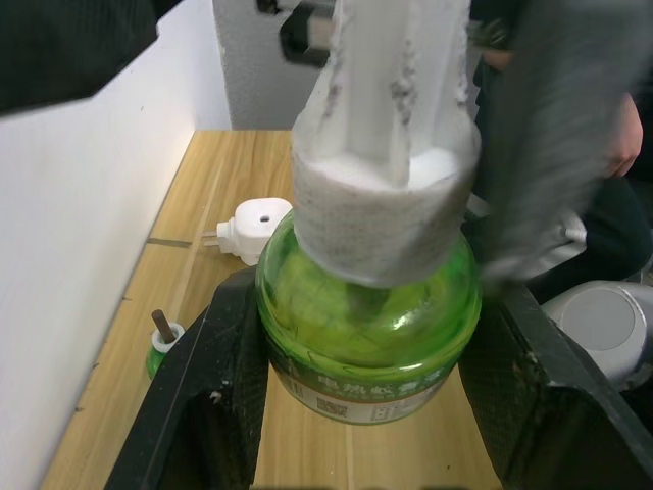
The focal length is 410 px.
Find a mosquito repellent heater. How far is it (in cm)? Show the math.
Location: (253, 230)
Edge pixels: (231, 253), (266, 198)
Size in the image = √((266 − 231)² + (253 − 198)²) = 65 px
Physical size ≈ 6.2 cm
Distance from the camera = focal length × physical size / size in the image = 410 × 6.2 / 65 = 39.1 cm
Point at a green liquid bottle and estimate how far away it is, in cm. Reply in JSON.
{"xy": [366, 316], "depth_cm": 6.0}
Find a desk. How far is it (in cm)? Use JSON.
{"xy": [219, 164], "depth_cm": 50.9}
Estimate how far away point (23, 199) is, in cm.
25.5
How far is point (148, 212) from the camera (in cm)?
42.5
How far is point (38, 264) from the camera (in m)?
0.267
